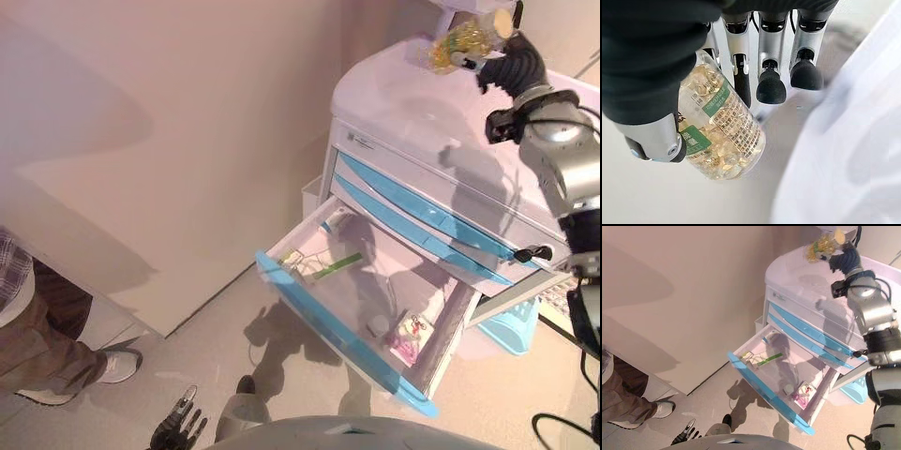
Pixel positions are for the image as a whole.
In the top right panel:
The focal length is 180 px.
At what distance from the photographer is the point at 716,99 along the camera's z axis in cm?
8.8

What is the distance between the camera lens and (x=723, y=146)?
3.73 inches

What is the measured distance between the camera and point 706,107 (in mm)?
86

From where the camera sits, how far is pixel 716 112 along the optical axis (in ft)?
0.29

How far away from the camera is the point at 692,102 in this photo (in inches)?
3.24

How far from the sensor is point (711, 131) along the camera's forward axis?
0.09m

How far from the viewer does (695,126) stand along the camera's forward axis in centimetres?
8.6

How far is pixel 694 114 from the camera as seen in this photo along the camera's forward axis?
84mm

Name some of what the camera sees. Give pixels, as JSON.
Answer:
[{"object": "bottle", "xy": [721, 129]}]
